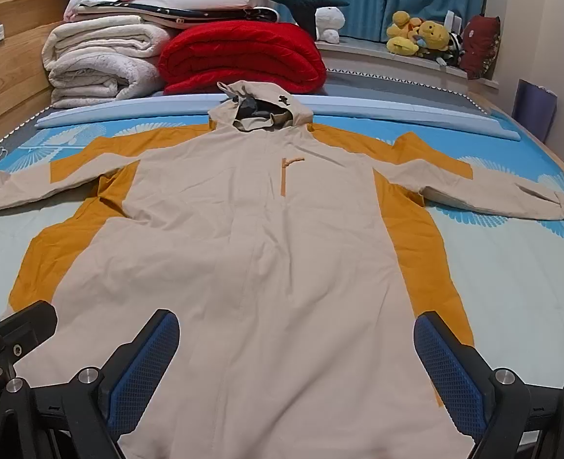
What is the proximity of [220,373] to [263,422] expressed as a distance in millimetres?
59

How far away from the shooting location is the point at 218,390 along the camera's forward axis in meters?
0.235

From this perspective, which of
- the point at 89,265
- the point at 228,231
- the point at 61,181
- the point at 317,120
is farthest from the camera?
the point at 317,120

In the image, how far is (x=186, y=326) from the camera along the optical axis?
0.281 metres

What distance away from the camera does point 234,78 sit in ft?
2.883

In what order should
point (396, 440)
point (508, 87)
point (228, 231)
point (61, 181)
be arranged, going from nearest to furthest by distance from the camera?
point (396, 440) → point (228, 231) → point (61, 181) → point (508, 87)

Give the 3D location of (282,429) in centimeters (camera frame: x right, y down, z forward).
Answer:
(-0.1, 17.2, 21.8)

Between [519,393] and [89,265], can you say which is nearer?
[519,393]

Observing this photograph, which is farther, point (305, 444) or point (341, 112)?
point (341, 112)

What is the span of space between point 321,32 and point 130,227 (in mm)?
1314

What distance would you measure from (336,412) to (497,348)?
0.215 meters

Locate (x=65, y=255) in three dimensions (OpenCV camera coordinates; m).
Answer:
(-0.295, 0.036, 0.331)

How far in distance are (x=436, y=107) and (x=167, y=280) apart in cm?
113.8

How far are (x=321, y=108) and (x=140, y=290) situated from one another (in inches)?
27.96

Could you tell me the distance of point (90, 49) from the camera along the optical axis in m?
0.799

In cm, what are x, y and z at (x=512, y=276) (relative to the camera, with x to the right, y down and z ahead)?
(35.3, 7.3, 35.9)

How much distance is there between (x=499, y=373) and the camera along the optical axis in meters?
0.063

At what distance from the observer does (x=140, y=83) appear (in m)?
0.850

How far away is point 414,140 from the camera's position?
0.603 m

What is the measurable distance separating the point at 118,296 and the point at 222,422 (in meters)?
0.182

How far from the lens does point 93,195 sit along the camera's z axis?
1.566 feet

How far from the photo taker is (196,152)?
1.870 feet

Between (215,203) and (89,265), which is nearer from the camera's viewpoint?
(89,265)
